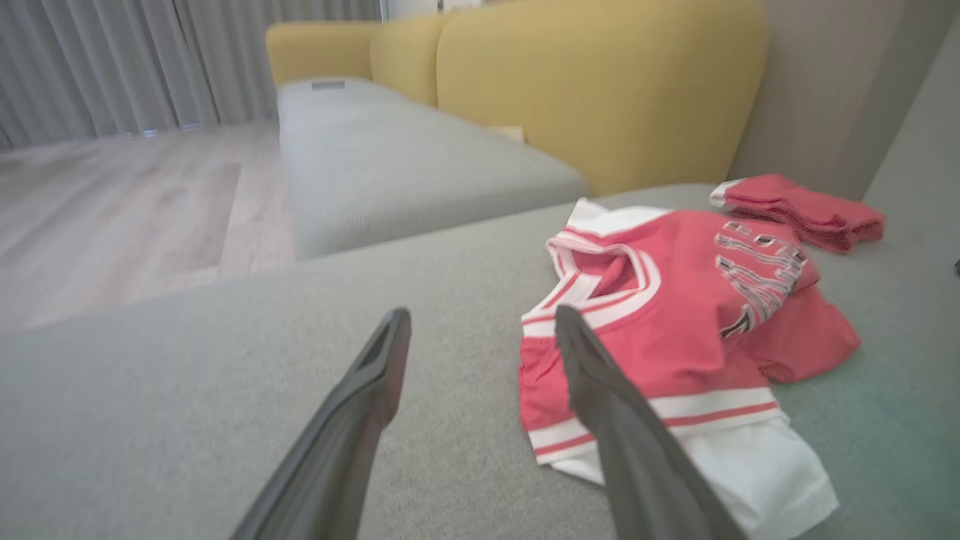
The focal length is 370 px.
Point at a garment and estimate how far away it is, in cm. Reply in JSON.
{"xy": [835, 222], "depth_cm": 38.1}
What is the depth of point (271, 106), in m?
3.094
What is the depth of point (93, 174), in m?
1.852
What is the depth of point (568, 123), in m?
0.833
